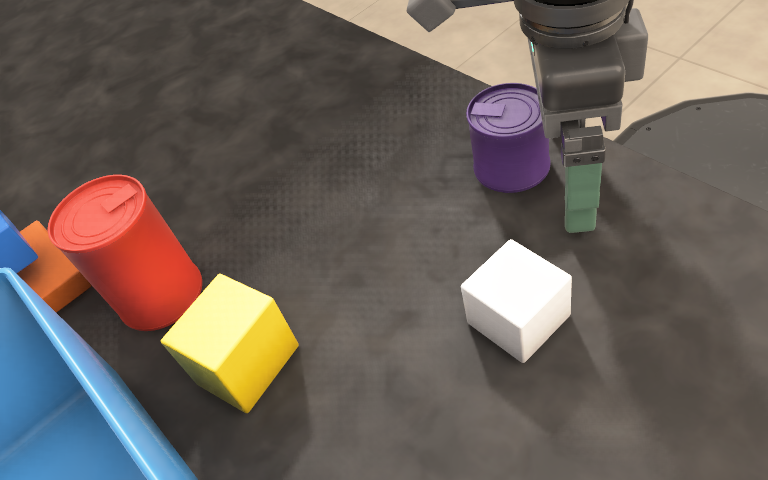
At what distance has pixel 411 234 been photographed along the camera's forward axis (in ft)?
1.723

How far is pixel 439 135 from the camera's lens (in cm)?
59.1

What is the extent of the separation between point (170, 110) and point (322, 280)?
0.300 meters

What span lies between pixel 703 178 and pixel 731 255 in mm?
712

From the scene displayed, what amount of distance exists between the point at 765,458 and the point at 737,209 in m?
0.184

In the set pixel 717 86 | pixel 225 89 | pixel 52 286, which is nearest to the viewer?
pixel 52 286

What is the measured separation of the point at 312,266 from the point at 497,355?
163 millimetres

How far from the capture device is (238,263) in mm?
541

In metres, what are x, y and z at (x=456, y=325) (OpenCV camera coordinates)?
(0.050, 0.059, 0.465)

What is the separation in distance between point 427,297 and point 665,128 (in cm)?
87.5

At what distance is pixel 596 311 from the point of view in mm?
451

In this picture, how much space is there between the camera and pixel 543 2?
40.0 cm

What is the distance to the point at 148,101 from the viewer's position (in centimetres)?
71.4

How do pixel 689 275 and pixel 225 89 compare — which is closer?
pixel 689 275

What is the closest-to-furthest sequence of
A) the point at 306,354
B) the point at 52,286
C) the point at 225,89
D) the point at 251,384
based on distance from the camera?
the point at 251,384 < the point at 306,354 < the point at 52,286 < the point at 225,89

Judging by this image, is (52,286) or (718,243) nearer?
(718,243)

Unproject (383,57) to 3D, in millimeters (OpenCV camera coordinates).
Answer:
(-1, -184, 681)

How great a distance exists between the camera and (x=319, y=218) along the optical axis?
55.6cm

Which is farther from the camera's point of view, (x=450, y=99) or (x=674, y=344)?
(x=450, y=99)

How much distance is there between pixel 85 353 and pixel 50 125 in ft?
1.348

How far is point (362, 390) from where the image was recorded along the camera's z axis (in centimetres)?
44.7

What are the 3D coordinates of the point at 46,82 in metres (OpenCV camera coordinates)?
(-0.390, -0.182, 0.779)

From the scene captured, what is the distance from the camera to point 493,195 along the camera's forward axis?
53.4 centimetres
